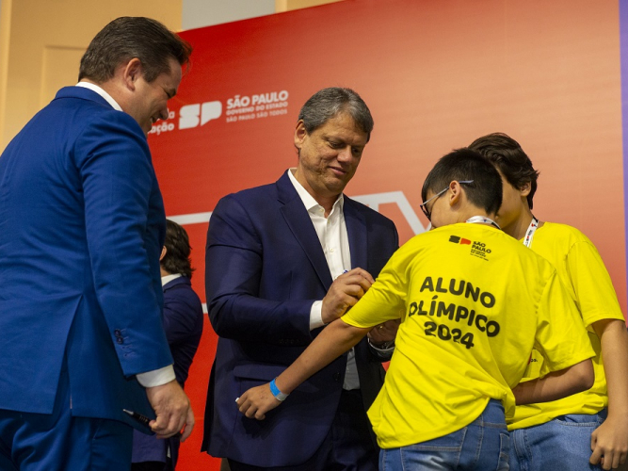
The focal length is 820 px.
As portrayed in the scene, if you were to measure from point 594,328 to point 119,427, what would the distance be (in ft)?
4.27

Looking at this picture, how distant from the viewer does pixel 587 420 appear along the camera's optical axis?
7.13ft

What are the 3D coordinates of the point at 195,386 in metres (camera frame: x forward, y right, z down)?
(4.14, -0.60, 0.77)

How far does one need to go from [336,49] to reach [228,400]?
231 cm

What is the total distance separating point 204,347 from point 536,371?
2.29 metres

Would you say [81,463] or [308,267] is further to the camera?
[308,267]

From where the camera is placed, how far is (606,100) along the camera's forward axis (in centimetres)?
339

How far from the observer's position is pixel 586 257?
2.28m

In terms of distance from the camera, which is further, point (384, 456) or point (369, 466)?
point (369, 466)

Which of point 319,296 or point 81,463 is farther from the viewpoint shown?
point 319,296

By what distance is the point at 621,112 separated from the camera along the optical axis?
336cm

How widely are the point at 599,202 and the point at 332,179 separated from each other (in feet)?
4.62

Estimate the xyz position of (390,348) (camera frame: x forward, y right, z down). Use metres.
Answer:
(2.27, 0.21, 0.31)

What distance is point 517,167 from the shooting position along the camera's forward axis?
254 centimetres

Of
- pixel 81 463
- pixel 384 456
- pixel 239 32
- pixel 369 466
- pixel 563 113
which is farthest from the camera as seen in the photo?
pixel 239 32

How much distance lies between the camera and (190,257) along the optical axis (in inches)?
171

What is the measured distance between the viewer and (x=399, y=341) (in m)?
1.94

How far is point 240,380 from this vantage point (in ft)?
7.32

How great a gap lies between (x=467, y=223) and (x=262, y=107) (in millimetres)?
2385

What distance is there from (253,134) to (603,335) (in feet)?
7.98

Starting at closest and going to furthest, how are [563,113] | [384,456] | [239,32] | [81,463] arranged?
[81,463] < [384,456] < [563,113] < [239,32]

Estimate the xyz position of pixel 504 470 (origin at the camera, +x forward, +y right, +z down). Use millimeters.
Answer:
(1892, 440, 544)

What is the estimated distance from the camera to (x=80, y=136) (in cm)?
174
